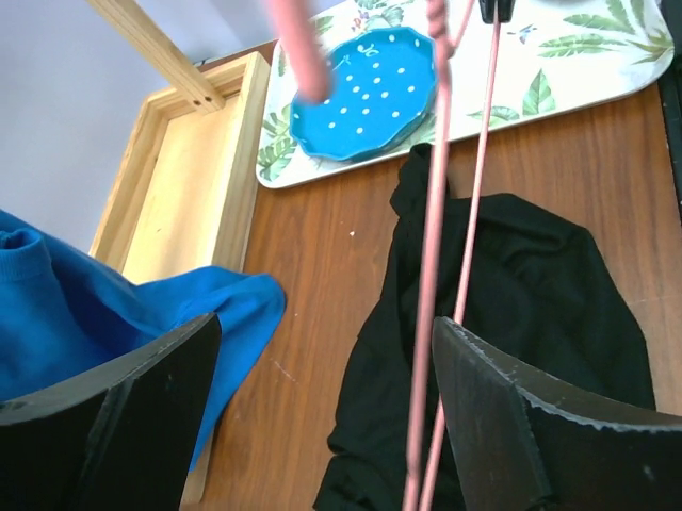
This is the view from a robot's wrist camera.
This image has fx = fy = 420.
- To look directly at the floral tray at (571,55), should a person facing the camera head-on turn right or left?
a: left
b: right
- a: left
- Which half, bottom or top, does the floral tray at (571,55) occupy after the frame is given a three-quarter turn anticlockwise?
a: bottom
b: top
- a: bottom
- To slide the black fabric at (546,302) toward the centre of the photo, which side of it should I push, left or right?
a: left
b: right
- b: right
